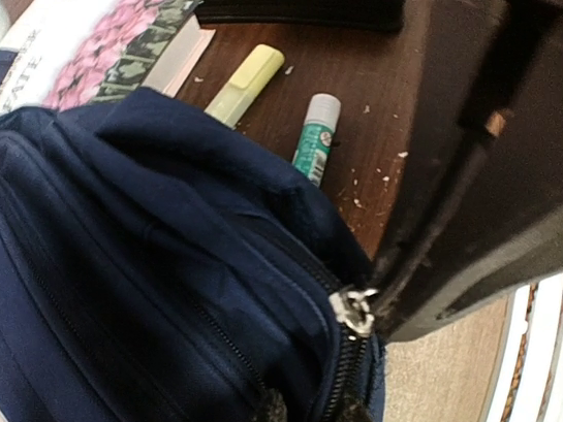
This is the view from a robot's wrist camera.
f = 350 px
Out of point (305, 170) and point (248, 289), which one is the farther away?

point (305, 170)

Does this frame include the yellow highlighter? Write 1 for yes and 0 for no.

1

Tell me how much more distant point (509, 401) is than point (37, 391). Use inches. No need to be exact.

3

